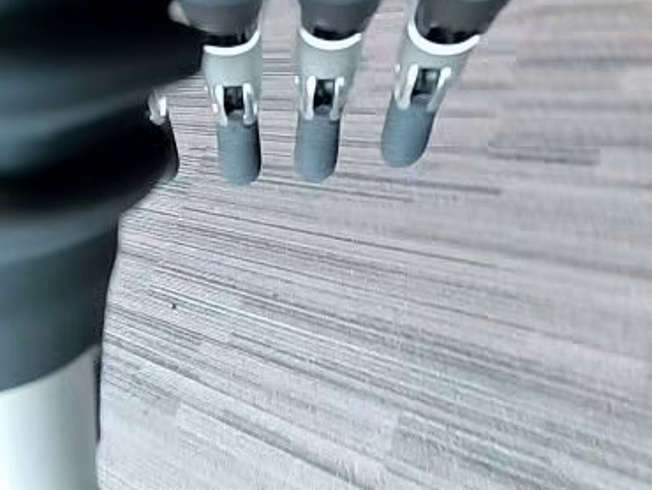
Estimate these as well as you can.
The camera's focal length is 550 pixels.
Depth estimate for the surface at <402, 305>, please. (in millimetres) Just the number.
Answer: 663
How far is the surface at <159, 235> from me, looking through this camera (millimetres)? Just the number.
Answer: 842
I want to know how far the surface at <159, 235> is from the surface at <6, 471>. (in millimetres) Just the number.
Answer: 791
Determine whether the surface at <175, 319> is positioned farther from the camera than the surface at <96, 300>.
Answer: yes
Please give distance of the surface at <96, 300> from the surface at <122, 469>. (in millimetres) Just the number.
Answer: 750
